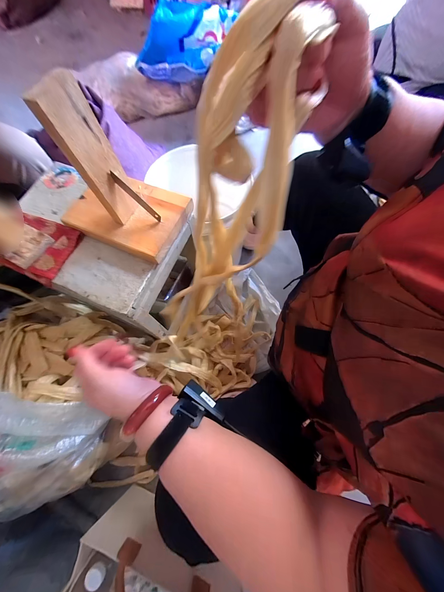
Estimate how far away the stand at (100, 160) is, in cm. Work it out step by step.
Opposite edges: (23, 97), (165, 250)
Physical size ~ 30.7 cm
Size in pixels = sqrt((165 - 23)**2 + (250 - 97)**2) = 209 px
Focal length ~ 220 px
Depth = focal length * physical size / size in pixels = 220 * 30.7 / 209 = 32.3 cm
